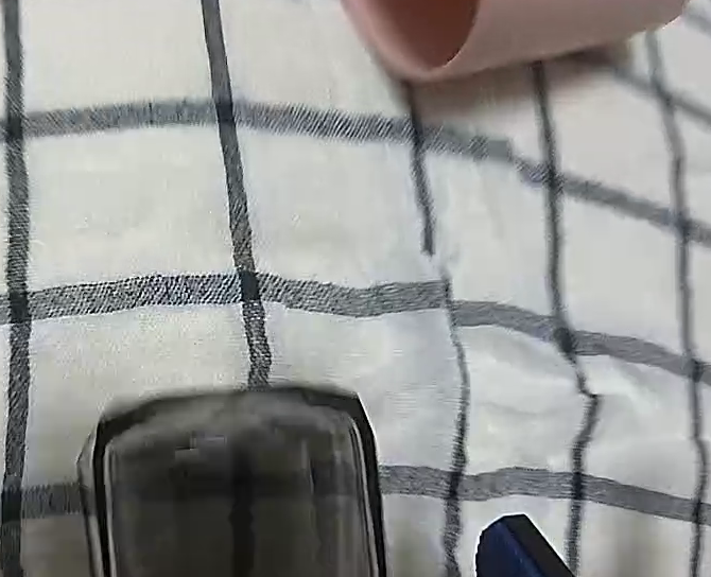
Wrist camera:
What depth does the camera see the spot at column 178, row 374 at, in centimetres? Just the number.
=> 16
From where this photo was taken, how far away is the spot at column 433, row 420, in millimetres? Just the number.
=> 175
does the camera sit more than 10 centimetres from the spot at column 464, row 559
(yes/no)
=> Yes
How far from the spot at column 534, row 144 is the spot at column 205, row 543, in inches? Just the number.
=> 6
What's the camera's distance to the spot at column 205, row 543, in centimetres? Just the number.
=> 15
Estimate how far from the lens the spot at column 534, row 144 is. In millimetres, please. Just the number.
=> 203
